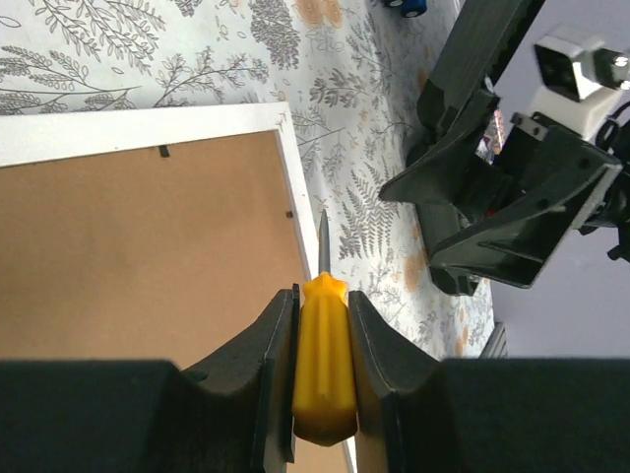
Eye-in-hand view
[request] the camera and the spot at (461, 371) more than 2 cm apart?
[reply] yes
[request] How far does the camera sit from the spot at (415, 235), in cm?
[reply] 53.7
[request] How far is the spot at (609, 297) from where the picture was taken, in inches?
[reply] 31.0
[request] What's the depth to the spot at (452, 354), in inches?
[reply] 24.8
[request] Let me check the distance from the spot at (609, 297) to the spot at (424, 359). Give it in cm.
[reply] 89.8
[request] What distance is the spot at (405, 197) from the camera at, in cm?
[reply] 35.7
